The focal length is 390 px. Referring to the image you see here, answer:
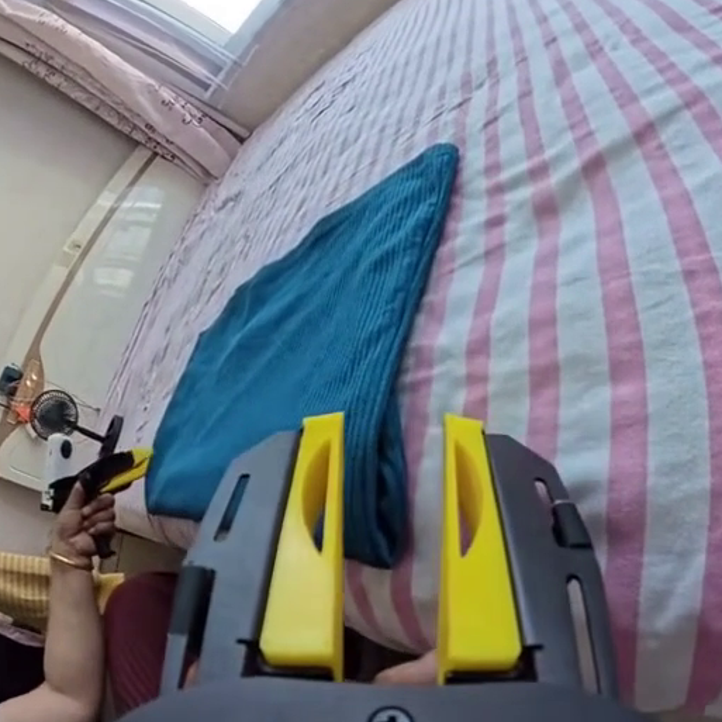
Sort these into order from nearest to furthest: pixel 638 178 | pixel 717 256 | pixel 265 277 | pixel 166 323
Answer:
pixel 717 256 → pixel 638 178 → pixel 265 277 → pixel 166 323

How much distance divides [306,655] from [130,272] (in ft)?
8.299

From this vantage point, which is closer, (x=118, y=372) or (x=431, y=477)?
(x=431, y=477)

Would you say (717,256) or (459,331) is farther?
(459,331)

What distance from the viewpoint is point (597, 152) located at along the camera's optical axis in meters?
0.217

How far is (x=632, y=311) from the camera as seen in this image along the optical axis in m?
0.155

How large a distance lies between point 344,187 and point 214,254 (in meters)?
0.831

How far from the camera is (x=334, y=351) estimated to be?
31.4 centimetres

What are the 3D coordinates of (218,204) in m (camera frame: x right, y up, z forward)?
(-0.682, 0.759, 1.796)

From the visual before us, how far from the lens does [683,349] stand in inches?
5.08

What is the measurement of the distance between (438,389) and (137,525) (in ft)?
2.869

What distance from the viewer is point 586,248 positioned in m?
0.196

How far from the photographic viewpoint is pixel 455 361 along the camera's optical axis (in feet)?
0.753

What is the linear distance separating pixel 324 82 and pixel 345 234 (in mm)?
1339

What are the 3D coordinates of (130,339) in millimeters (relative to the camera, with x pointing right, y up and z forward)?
(-1275, 152, 2013)

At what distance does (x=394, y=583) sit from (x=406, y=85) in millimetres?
753

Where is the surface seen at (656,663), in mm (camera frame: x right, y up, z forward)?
(116, -115, 96)

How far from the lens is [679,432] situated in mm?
118

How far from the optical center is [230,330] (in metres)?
0.644

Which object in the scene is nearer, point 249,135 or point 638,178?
point 638,178

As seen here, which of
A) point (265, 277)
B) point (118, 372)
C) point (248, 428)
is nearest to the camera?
point (248, 428)

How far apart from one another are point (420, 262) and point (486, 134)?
0.163 meters

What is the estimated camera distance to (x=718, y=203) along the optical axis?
135 millimetres
